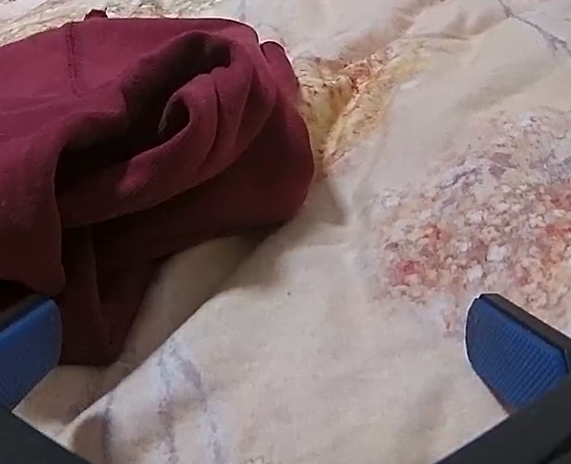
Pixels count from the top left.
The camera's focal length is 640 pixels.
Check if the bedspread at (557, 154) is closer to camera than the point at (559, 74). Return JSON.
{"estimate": true}
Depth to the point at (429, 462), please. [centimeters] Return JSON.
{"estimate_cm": 12.7}
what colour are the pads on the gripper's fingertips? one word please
blue
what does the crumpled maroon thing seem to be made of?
it looks like it's made of soft fabric.
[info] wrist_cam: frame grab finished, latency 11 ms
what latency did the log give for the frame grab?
the log gave a latency of 11 ms.
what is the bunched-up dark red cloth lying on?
on a patterned bedspread
